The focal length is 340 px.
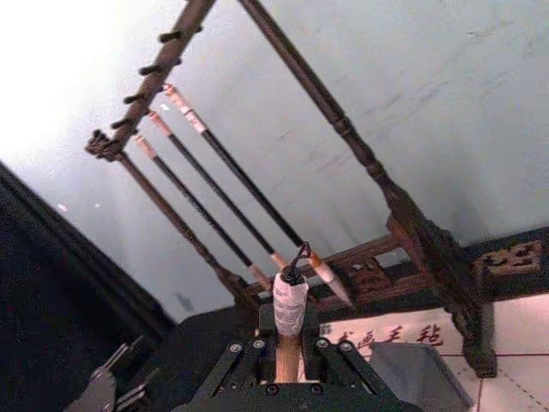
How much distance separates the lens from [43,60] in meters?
0.576

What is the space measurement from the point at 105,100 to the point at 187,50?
0.228 metres

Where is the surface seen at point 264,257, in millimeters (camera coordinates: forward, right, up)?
(576, -13, -86)

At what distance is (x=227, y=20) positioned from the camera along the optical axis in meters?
0.364

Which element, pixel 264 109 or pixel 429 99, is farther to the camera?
pixel 264 109

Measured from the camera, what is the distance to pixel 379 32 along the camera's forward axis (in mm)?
297

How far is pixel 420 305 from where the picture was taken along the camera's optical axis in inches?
13.56

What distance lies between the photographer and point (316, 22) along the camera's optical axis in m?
0.319

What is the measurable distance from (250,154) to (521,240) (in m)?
0.321

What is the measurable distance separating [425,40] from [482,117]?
0.276 feet

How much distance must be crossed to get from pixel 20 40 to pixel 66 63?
10.9 cm

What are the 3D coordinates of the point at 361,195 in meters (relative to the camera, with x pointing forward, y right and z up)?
(0.411, 0.108, 0.013)

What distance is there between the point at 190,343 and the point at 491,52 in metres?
0.751

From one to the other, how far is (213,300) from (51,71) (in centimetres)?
56.7

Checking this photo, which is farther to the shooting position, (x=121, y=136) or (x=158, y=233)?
(x=158, y=233)

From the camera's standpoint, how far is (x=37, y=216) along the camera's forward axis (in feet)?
3.063

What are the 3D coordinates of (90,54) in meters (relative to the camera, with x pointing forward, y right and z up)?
(0.511, -0.278, 0.232)

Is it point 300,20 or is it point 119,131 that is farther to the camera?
point 119,131

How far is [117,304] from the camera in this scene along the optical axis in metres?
0.964

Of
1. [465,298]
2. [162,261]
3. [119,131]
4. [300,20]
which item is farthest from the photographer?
[162,261]

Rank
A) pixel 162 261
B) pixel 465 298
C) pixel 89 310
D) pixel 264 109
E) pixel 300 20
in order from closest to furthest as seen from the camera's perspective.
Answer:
pixel 465 298, pixel 300 20, pixel 264 109, pixel 162 261, pixel 89 310

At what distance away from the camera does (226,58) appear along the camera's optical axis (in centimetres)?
39.3

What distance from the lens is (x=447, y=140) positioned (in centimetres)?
32.1
